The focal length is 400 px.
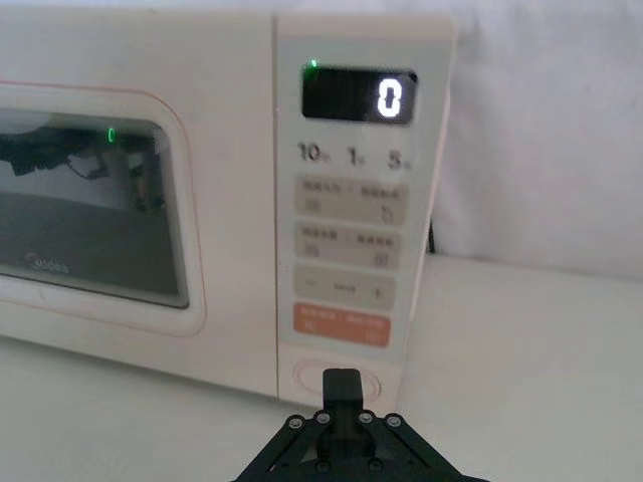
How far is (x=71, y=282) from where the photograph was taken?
0.288 m

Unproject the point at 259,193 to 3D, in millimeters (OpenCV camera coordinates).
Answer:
(-33, -27, 214)

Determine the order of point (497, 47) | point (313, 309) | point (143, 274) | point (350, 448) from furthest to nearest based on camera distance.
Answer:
1. point (497, 47)
2. point (143, 274)
3. point (313, 309)
4. point (350, 448)

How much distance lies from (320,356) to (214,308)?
0.250 ft

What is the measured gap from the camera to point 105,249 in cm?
26.5

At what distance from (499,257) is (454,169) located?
0.432ft

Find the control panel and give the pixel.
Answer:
[347,216]

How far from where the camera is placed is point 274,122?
195mm

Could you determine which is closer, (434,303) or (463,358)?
(463,358)

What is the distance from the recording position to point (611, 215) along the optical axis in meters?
0.450

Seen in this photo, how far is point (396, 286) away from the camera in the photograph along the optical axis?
8.66 inches

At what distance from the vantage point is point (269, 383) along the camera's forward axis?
0.908ft

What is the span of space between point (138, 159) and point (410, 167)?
0.499 feet

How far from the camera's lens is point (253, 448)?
0.260 metres

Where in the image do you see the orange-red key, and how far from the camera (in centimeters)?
[341, 324], 23.9 centimeters

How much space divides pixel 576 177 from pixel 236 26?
0.417 meters

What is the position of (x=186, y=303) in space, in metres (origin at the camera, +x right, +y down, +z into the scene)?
(-0.090, 0.040, 0.264)

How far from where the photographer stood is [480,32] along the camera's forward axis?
15.74 inches

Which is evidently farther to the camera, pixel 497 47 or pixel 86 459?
pixel 497 47
